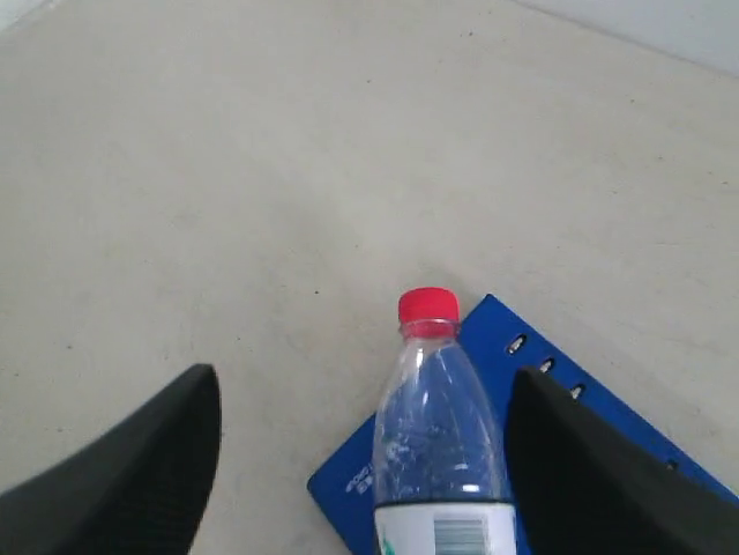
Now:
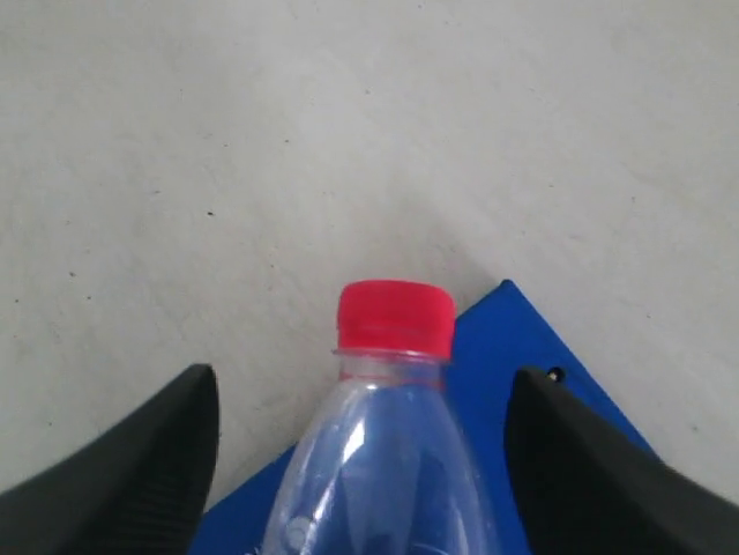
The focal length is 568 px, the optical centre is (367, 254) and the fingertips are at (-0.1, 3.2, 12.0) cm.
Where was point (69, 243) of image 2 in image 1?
[236, 322]
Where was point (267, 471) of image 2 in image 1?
[364, 425]
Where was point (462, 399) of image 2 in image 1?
[473, 358]
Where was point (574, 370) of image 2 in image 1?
[533, 335]
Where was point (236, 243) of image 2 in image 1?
[333, 306]
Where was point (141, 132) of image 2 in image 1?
[270, 255]
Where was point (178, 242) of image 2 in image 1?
[300, 311]
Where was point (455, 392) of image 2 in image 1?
[468, 350]
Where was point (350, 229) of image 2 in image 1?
[397, 285]
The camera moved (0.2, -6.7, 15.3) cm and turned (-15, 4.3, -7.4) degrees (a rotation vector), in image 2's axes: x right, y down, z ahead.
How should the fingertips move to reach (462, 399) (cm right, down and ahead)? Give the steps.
Same point in image 1: (473, 358)
Lens distortion: small
Corrected for the turn = (473, 358) rotated by (15, -4.3, 7.4) degrees = (424, 218)
Parallax in y = 218 - 399 = -181 px
Pixels from centre = 218 - 254 = -36 px
Depth = (focal length · move down - pixels from centre · move ahead) / parallax = (568 · (-6.7) - (-36) · 15.3) / (-181) = (-3805.6 - (-550.8)) / (-181) = -3254.8 / (-181) = 18.0 cm
Right of the camera = (x - centre x) · depth / focal length = (462 - 367) · 18.0 / 568 = 3.0 cm
Down from the camera = (y - centre y) · depth / focal length = (399 - 254) · 18.0 / 568 = 4.6 cm
From the fingertips = (right, down, depth) - fingertips = (3.0, 4.6, 18.0) - (-0.1, 3.2, 12.0) = (3.1, 1.4, 6.0) cm
Between the fingers? no
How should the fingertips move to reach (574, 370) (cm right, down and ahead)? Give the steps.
Same point in image 1: (533, 335)
Lens distortion: small
Corrected for the turn = (533, 335) rotated by (15, -4.3, 7.4) degrees = (485, 203)
Parallax in y = 203 - 370 = -167 px
Pixels from centre = 203 - 254 = -51 px
Depth = (focal length · move down - pixels from centre · move ahead) / parallax = (568 · (-6.7) - (-51) · 15.3) / (-167) = (-3805.6 - (-780.3)) / (-167) = -3025.3 / (-167) = 18.1 cm
Right of the camera = (x - centre x) · depth / focal length = (574 - 367) · 18.1 / 568 = 6.6 cm
Down from the camera = (y - centre y) · depth / focal length = (370 - 254) · 18.1 / 568 = 3.7 cm
From the fingertips = (right, down, depth) - fingertips = (6.6, 3.7, 18.1) - (-0.1, 3.2, 12.0) = (6.7, 0.5, 6.1) cm
Between the fingers? no
